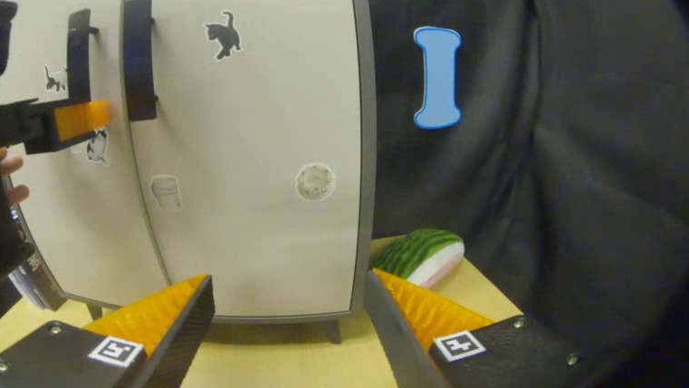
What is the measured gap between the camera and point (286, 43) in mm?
240

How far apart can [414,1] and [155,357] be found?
816 millimetres

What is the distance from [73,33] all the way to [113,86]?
3.39 inches

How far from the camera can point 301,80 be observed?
258 millimetres

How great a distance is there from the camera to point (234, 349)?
45.0cm

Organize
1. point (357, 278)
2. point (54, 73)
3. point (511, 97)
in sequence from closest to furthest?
point (54, 73), point (357, 278), point (511, 97)

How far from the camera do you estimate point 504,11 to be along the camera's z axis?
24.36 inches

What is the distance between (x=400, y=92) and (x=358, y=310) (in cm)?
54.7

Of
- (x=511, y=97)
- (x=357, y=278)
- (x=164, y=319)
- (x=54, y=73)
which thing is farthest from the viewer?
(x=511, y=97)

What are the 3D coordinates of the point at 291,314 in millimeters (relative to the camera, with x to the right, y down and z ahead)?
(-71, 209, 400)

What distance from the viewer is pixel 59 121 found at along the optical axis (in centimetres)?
14.2

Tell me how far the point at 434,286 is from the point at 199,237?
1.719ft

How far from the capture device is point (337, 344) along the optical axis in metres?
0.486

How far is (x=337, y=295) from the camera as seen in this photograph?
391 mm

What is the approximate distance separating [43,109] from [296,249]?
1.046 feet

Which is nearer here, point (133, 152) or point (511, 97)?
point (133, 152)

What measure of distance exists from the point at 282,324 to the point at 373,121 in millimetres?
482

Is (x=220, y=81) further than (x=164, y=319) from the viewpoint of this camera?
Yes

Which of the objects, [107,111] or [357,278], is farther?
[357,278]

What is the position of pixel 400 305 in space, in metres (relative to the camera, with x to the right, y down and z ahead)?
(0.028, 0.058, 0.122)

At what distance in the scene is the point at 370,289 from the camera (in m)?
0.153

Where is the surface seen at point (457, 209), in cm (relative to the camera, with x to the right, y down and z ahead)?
(35.3, 6.3, 84.8)

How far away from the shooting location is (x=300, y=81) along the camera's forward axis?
0.259m
